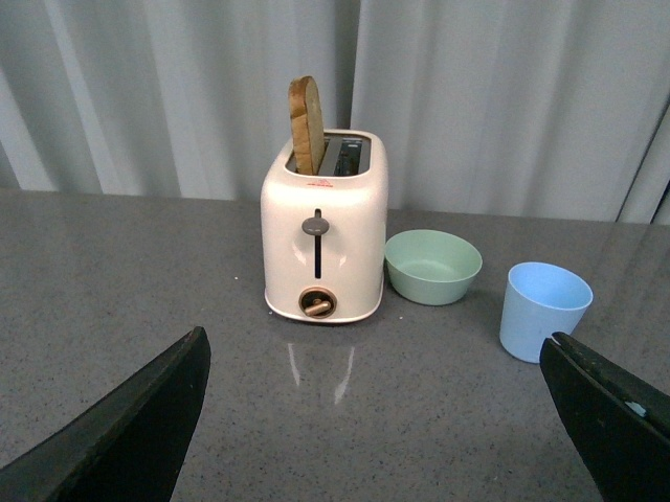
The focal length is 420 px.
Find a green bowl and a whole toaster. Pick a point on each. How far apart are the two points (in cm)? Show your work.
Green bowl: pixel (433, 266), depth ~ 57.1 cm
Whole toaster: pixel (321, 220), depth ~ 37.6 cm
Gap in the image plane ~ 15.4 cm
Depth gap = 57.1 - 37.6 = 19.5 cm
Distance = sqrt(gap in the image plane**2 + depth gap**2) = sqrt(15.4**2 + 19.5**2) = 24.8 cm
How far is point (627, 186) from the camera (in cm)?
67.4
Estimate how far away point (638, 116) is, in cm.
60.8
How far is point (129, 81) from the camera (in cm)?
66.9
